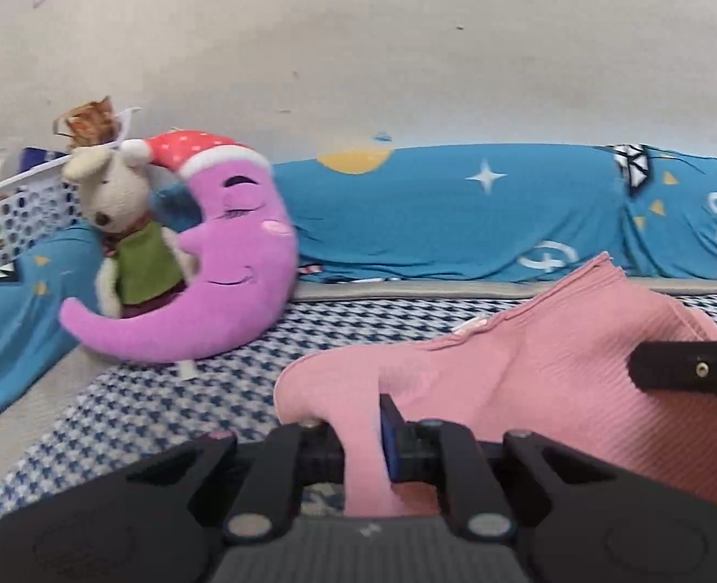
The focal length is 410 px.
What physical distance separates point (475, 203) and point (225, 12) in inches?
21.03

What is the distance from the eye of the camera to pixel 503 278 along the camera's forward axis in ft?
1.575

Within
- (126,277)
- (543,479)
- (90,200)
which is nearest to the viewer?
(543,479)

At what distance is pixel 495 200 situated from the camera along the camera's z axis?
471 millimetres

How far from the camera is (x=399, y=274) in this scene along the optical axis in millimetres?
525

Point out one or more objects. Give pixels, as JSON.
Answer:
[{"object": "pink ribbed garment", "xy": [552, 371]}]

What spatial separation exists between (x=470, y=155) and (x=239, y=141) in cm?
39.6

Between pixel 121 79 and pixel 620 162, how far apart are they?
0.912m

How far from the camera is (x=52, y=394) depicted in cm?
35.6

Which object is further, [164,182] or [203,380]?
[164,182]

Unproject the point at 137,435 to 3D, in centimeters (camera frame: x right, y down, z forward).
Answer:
(-20.2, 12.8, 30.9)

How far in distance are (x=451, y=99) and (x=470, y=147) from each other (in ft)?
0.307

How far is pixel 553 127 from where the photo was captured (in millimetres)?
492

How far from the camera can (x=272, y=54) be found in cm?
56.5

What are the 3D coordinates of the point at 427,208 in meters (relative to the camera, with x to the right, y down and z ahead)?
(0.088, -0.105, 0.502)

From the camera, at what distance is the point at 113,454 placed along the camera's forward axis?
11.30 inches

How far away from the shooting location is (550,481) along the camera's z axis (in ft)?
0.217

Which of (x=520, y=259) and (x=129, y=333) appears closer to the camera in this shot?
(x=129, y=333)
